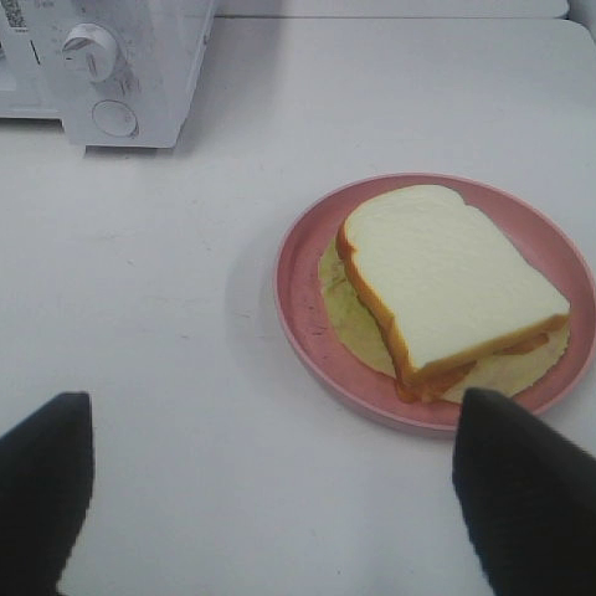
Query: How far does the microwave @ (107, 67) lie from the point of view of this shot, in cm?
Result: Roughly 45.0 cm from the viewpoint.
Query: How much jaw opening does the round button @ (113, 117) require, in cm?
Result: Probably around 3.5 cm.
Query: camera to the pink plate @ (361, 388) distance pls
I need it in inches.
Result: It's about 15.0 in away.
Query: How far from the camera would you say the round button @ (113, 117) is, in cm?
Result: The depth is 50.4 cm.
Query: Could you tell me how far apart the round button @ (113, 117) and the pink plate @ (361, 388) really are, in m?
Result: Somewhere around 0.296 m.
